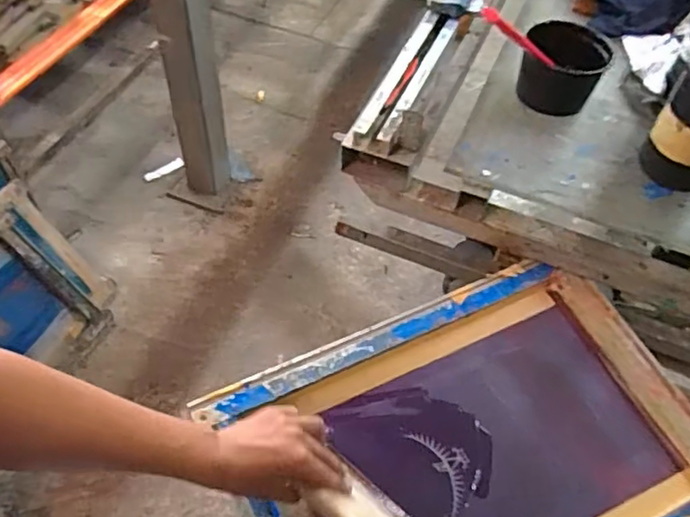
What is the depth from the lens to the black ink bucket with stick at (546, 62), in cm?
88.3
